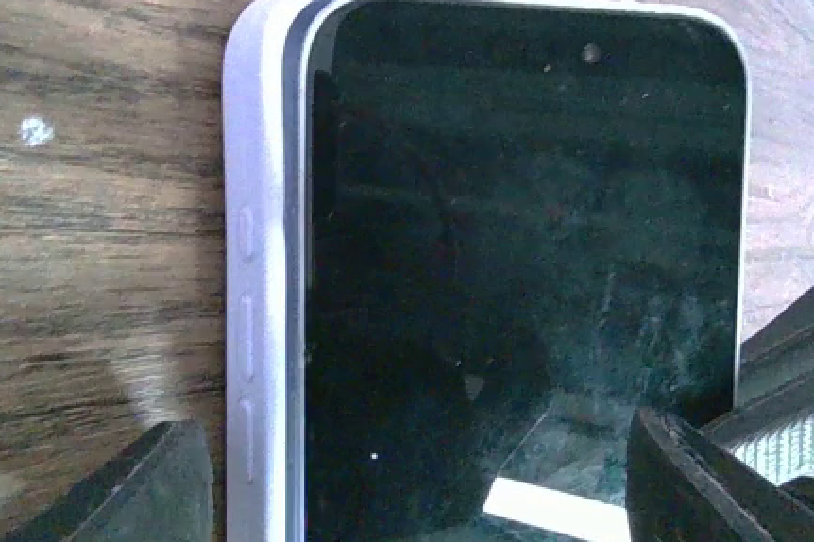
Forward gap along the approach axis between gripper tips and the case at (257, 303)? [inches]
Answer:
0.4 inches
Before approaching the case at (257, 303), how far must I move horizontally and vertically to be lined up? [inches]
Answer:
left by 0.8 inches / up by 0.7 inches
